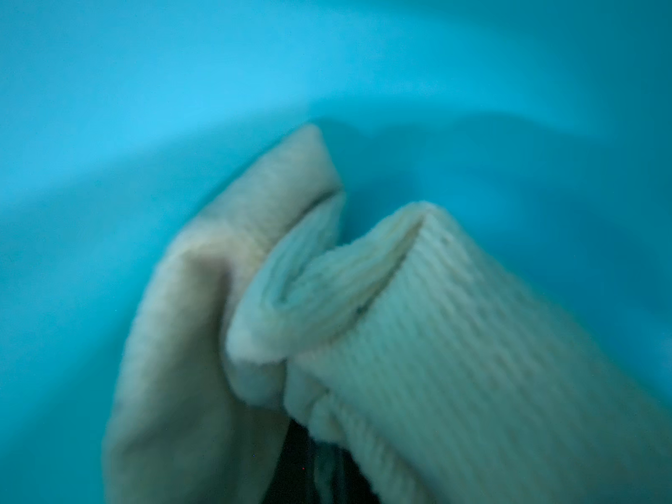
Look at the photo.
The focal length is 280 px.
- How far into the scene is the surface at 284,156, counting from the camera?
- 2.9 inches.
- How far into the scene is the surface at 303,472, counting from the camera?
- 2.8 inches.
- How far into the scene is the surface at 324,448, counting from the camera?
- 3.0 inches.
- How far into the scene is the surface at 331,450, counting from the camera?
- 3.0 inches.
